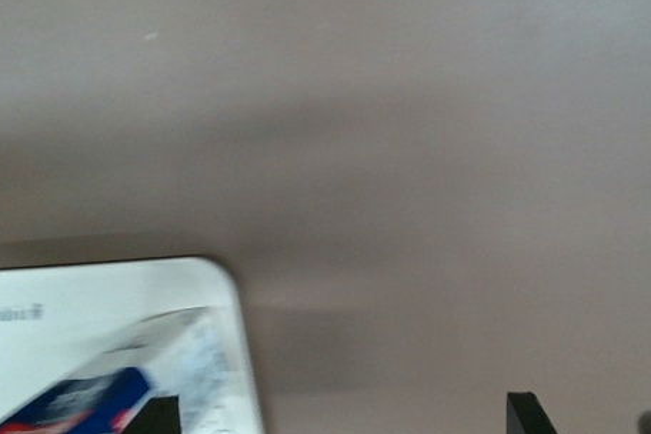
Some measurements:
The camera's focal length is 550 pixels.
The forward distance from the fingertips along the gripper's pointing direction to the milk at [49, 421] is 15 cm.
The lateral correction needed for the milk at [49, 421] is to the left.
